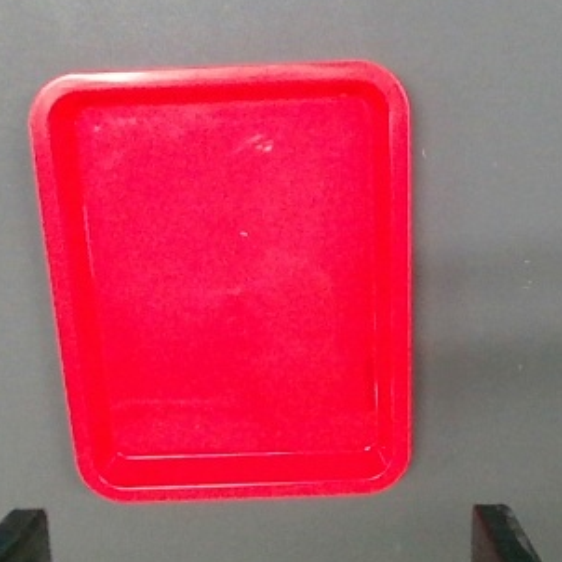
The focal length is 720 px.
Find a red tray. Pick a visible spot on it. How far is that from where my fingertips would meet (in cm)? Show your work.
Where the fingertips would meet: pixel (263, 554), depth ≈ 16.4 cm
Red tray: pixel (226, 207), depth ≈ 53.9 cm
Forward = object depth - fingertip depth = 53.9 - 16.4 = 37.5 cm
Right of the fingertips ≈ -5.2 cm
Down from the fingertips ≈ -11.7 cm
Straight-line distance = sqrt(forward^2 + right^2 + down^2) = sqrt(37.5^2 + (-5.2)^2 + (-11.7)^2) = 39.6 cm
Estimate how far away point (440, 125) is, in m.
0.524
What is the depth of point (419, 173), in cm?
53.4
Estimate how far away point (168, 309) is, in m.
0.560
